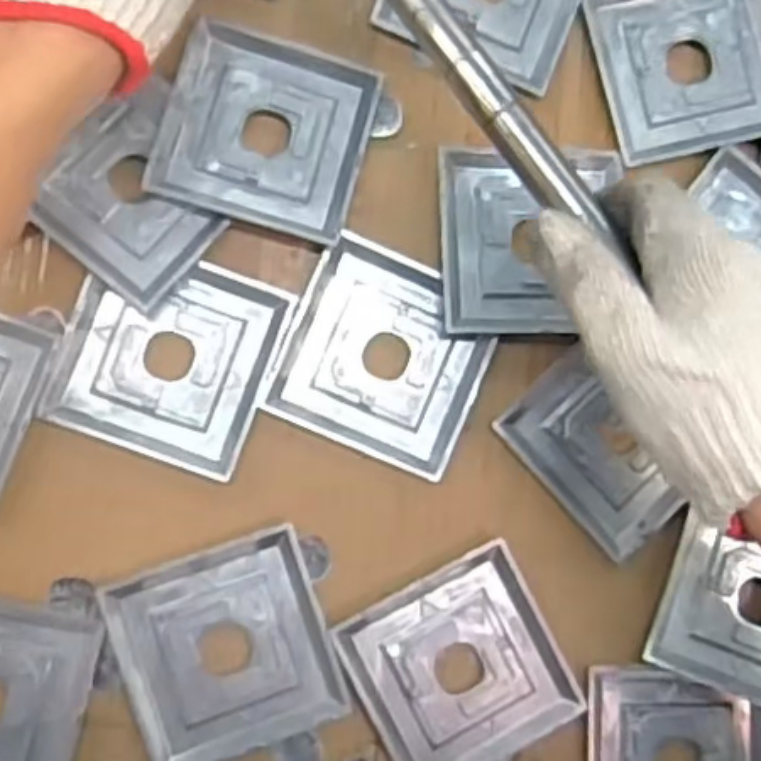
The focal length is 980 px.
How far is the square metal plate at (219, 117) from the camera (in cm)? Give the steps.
Edges: (167, 101), (362, 160)
Real size: about 9.3 cm
Apparent size = sqrt((362 - 167)^2 + (160 - 101)^2) = 204 px
Depth = focal length * real size / apparent size = 980 * 9.3 / 204 = 44.7 cm
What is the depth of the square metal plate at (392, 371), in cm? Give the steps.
Edges: (293, 319), (477, 398)
Real size: about 9.3 cm
Apparent size = sqrt((477 - 293)^2 + (398 - 319)^2) = 200 px
Depth = focal length * real size / apparent size = 980 * 9.3 / 200 = 45.6 cm
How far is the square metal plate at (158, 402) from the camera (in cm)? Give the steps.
Edges: (71, 322), (261, 388)
Real size: about 9.1 cm
Apparent size = sqrt((261 - 71)^2 + (388 - 322)^2) = 201 px
Depth = focal length * real size / apparent size = 980 * 9.1 / 201 = 44.4 cm
